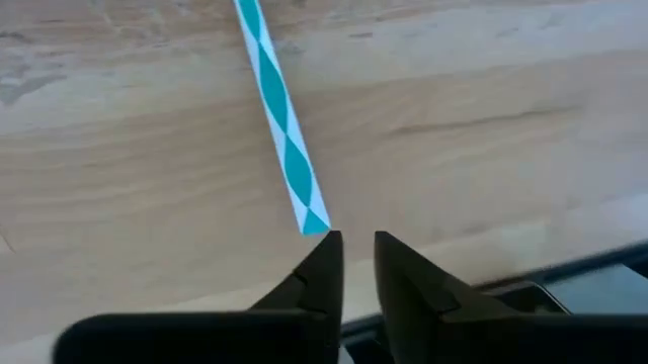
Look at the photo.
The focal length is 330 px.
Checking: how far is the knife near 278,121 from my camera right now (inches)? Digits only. 5.0
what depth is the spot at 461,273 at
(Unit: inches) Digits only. 8.0
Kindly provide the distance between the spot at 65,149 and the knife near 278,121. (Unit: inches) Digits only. 3.0
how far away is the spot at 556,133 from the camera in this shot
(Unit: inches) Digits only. 6.9
